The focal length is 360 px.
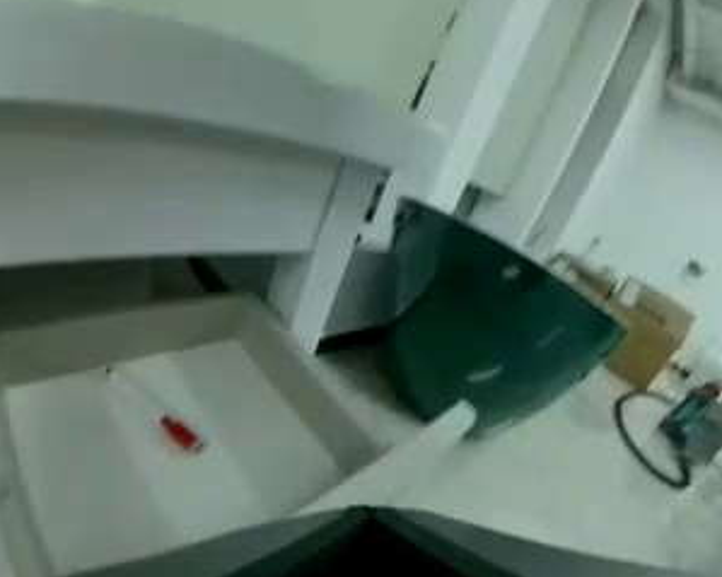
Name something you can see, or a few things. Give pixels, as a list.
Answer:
- drawer [126, 462]

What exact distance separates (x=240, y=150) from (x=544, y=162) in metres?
1.995

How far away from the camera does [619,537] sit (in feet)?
2.690

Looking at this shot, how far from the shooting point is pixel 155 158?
0.181 metres

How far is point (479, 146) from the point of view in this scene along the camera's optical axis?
1247 mm

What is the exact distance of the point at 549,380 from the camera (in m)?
0.762

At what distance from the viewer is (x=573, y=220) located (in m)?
2.390

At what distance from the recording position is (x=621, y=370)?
1.951m

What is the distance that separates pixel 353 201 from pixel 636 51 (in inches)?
118.09

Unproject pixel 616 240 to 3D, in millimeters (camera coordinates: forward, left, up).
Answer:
(2905, -2314, 491)

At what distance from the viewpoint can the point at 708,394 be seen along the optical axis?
4.230 ft

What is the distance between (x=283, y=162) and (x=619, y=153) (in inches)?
123.78

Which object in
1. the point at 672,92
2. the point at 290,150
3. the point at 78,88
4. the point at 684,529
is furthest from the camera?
the point at 672,92

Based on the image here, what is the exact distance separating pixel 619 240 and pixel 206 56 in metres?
3.656

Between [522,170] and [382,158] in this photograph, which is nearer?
[382,158]

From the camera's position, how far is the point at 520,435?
1.164 metres

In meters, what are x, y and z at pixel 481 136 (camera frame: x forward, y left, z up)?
(1.229, -0.422, 0.550)

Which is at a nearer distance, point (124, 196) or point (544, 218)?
point (124, 196)
